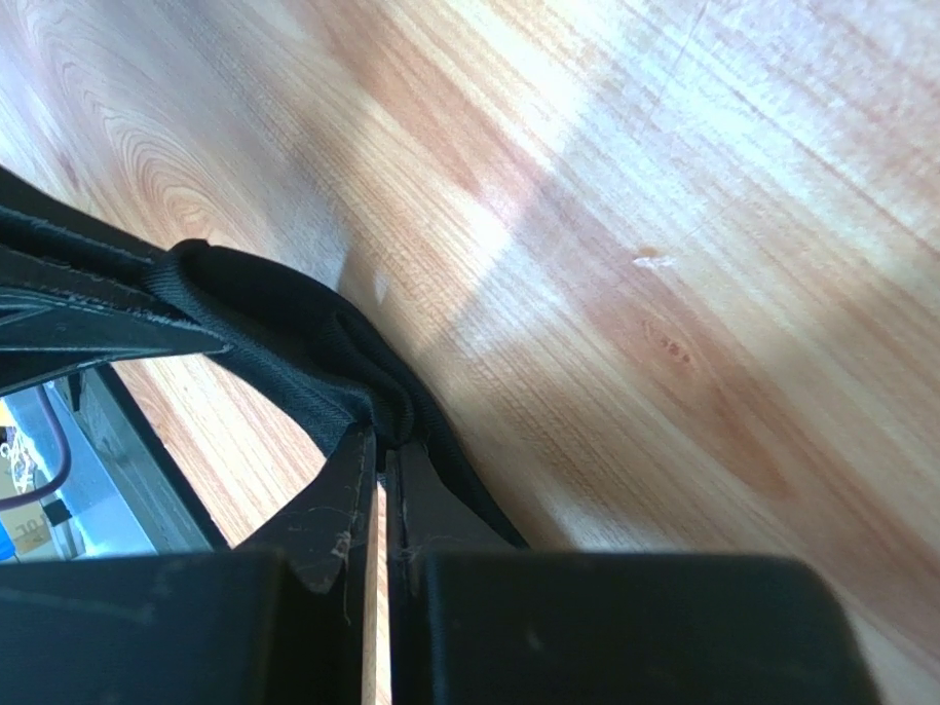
Could you tell me how far to the left or right the black cloth located at column 308, row 353 is from the fingers?

2 cm left

